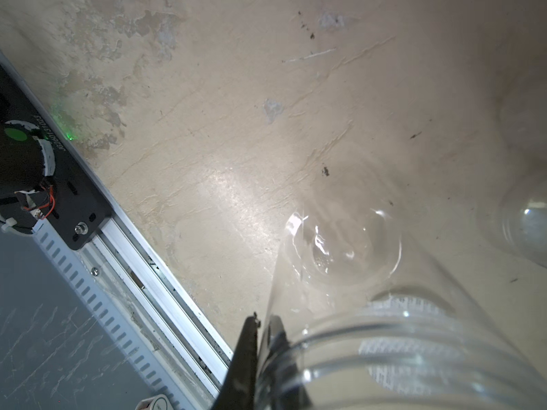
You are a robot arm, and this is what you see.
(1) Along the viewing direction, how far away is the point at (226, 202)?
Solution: 8.3 in
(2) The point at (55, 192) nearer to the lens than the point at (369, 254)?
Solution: No
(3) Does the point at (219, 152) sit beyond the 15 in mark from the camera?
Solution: No
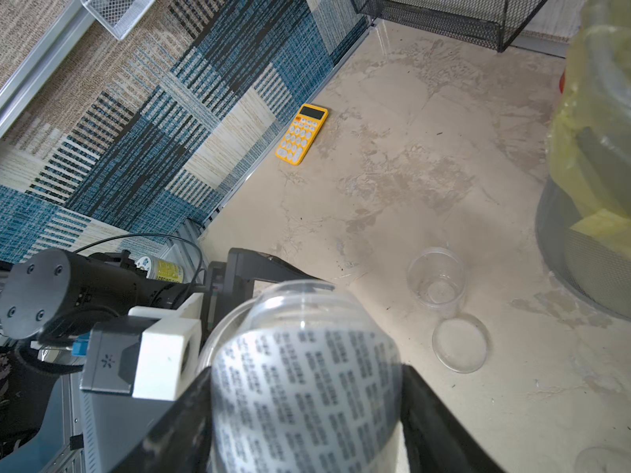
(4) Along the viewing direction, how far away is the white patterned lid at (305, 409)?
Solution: 2.9 in
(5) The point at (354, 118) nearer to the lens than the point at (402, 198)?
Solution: No
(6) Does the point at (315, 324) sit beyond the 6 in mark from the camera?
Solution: No
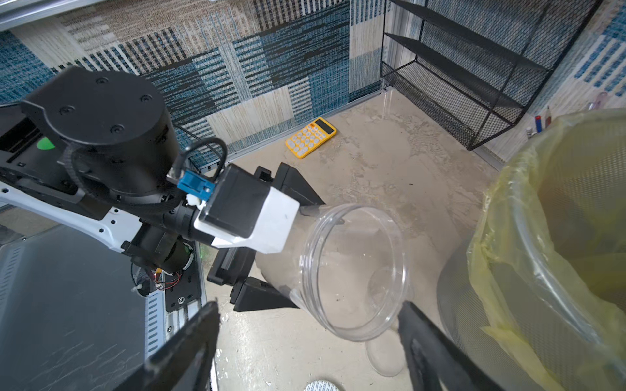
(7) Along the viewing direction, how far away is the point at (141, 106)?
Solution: 5.3 in
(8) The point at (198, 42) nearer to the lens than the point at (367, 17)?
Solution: Yes
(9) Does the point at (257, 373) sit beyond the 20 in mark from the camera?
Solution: No
